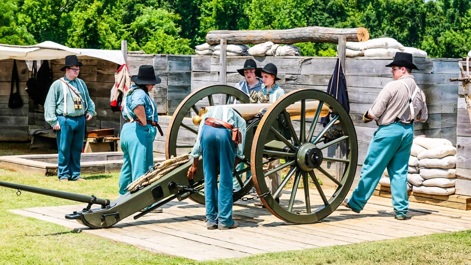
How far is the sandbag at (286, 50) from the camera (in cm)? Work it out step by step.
Edge pixels: (275, 50), (299, 50)
Physical size ≈ 36.0 cm
Apparent size = 299 - 275 = 24 px
Focal length ≈ 1420 px
Distance from the camera = focal length × physical size / apparent size = 1420 × 36.0 / 24 = 2130.0 cm
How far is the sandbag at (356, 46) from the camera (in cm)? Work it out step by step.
Edge pixels: (346, 45), (366, 46)
Physical size ≈ 27.8 cm
Apparent size = √((366 - 346)² + (46 - 45)²) = 20 px
Distance from the camera = focal length × physical size / apparent size = 1420 × 27.8 / 20 = 1973.8 cm
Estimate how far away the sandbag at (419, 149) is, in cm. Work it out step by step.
Edge pixels: (412, 143), (426, 149)
Physical size ≈ 17.6 cm
Apparent size = √((426 - 412)² + (149 - 143)²) = 15 px
Distance from the camera = focal length × physical size / apparent size = 1420 × 17.6 / 15 = 1666.1 cm
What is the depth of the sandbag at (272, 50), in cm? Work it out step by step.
Edge pixels: (265, 55), (279, 44)
Physical size ≈ 26.0 cm
Apparent size = √((279 - 265)² + (55 - 44)²) = 18 px
Distance from the camera = focal length × physical size / apparent size = 1420 × 26.0 / 18 = 2051.1 cm
